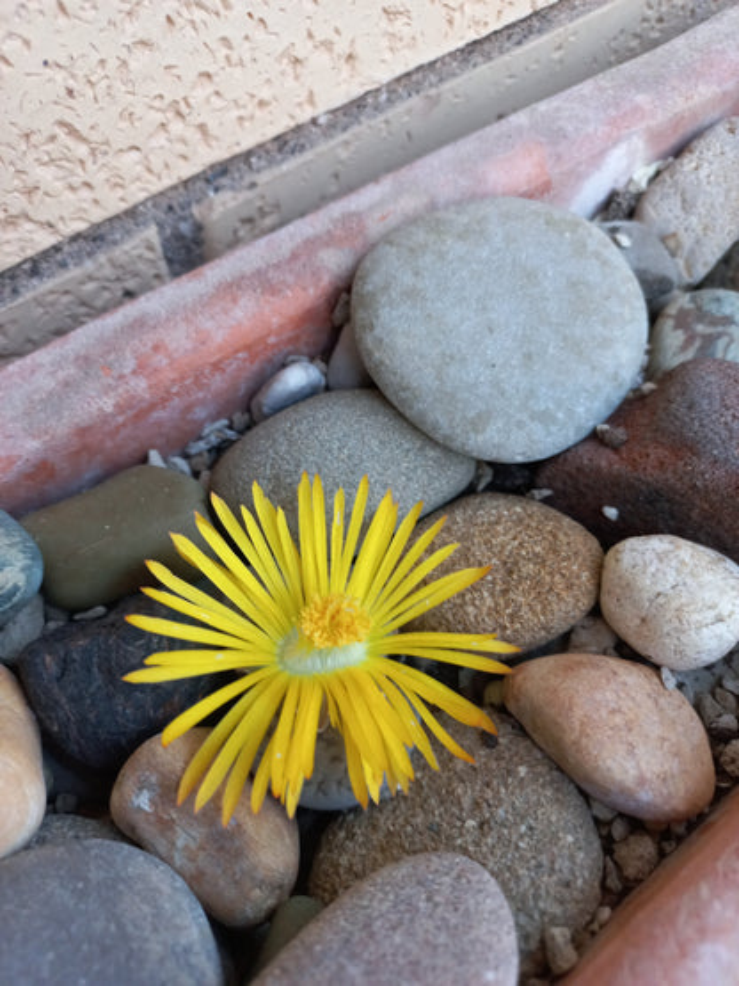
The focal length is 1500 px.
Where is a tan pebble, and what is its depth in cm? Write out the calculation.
Pixel: (617, 732)
Endpoints: (517, 667), (711, 796)
Apparent span = sqrt((711 - 517)**2 + (796 - 667)**2) = 233 px
Real span ~ 2.5 cm
Distance from the camera = focal length * real span / apparent span = 1500 * 2.5 / 233 = 16.1 cm
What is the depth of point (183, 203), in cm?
20.1
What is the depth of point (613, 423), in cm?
19.0
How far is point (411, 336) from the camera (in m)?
0.188
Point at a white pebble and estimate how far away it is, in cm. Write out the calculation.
Pixel: (286, 389)
Endpoints: (251, 411), (318, 370)
Apparent span = sqrt((318 - 251)**2 + (411 - 370)**2) = 79 px
Real span ~ 1.0 cm
Distance from the camera = focal length * real span / apparent span = 1500 * 1.0 / 79 = 19.0 cm
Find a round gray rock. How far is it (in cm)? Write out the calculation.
Pixel: (501, 327)
Endpoints: (352, 295), (640, 356)
Apparent span = sqrt((640 - 352)**2 + (356 - 295)**2) = 294 px
Real span ~ 3.7 cm
Distance from the camera = focal length * real span / apparent span = 1500 * 3.7 / 294 = 18.9 cm
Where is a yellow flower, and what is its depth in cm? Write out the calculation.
Pixel: (315, 647)
Endpoints: (127, 679), (485, 572)
Apparent span = sqrt((485 - 127)**2 + (679 - 572)**2) = 374 px
Real span ~ 4.1 cm
Distance from the camera = focal length * real span / apparent span = 1500 * 4.1 / 374 = 16.4 cm
